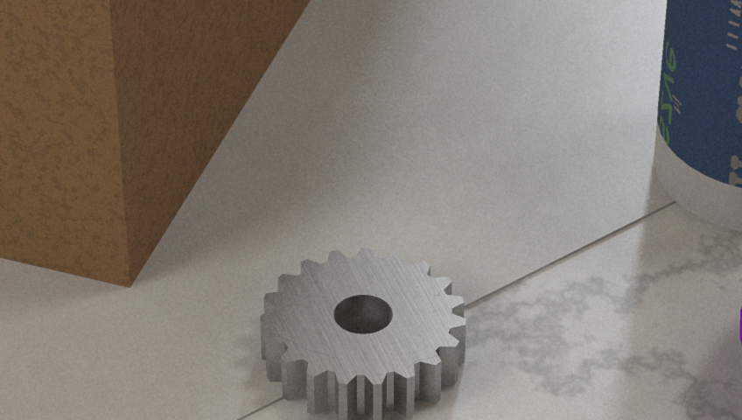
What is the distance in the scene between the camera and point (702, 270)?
0.728 m

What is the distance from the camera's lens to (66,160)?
70.0cm

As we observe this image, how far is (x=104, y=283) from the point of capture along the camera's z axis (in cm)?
72.2

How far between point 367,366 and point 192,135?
3.95 inches

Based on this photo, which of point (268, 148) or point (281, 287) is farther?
point (268, 148)

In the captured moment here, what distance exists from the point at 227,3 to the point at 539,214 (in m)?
0.103

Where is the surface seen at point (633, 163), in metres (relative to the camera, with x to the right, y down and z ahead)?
(0.073, -0.013, 0.762)

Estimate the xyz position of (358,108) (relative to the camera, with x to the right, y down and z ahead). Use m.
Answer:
(-0.004, -0.029, 0.782)

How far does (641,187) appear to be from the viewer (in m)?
0.754

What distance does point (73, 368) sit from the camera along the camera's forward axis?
69.7 cm

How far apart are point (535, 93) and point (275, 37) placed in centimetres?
7.8

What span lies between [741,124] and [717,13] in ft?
0.109

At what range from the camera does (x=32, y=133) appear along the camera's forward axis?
0.698 m

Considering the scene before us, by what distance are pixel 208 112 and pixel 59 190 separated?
0.203ft

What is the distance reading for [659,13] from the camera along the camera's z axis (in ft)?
2.684

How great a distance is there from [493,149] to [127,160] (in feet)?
0.390

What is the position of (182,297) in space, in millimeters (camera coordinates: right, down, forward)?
(-50, 23, 718)

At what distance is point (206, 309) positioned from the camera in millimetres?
715

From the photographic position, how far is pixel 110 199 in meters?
0.703

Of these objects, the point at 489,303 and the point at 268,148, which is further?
the point at 268,148

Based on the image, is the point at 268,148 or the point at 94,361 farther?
the point at 268,148
